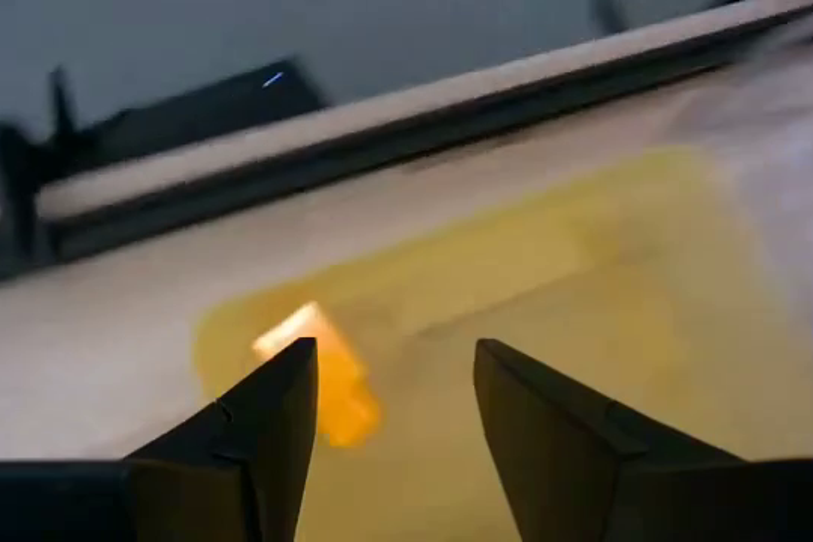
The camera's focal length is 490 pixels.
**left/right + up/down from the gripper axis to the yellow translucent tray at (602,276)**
right by 13.5 cm and down by 4.3 cm

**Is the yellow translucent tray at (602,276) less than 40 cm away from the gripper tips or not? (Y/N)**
Y

